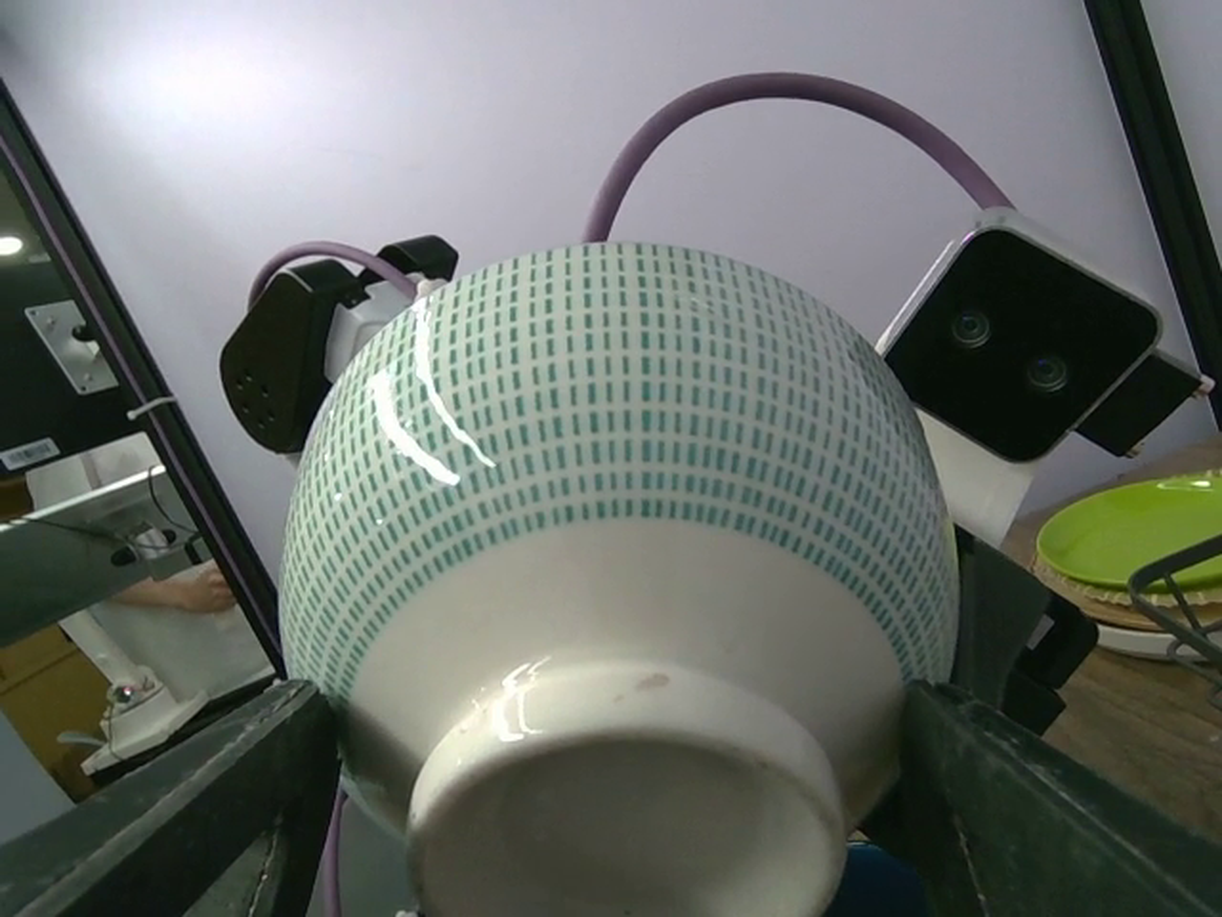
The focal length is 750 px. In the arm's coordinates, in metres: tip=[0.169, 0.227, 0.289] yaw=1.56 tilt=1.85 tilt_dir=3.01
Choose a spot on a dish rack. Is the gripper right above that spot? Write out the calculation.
Dish rack: pixel (1194, 635)
Spot straight below the gripper: (619, 727)
Offset right in the image ≈ 0.202 m
Offset up in the image ≈ 0.219 m
Image right, in the arm's axes = (cos(yaw), sin(yaw)) = (cos(1.56), sin(1.56)) = (0.011, 1.000)
Image up, in the arm's axes = (-sin(yaw), cos(yaw)) = (-1.000, 0.011)
Move = offset right × image right + offset up × image up = 0.202 × (0.011, 1.000) + 0.219 × (-1.000, 0.011) = (-0.217, 0.204) m
Target = tip + move = (0.169, 0.227) + (-0.217, 0.204) = (-0.048, 0.431) m
Length of the move = √((-0.217)² + 0.204²) = 0.298 m
Lined up (within 0.02 m)? 0.298 ≥ 0.02, so no
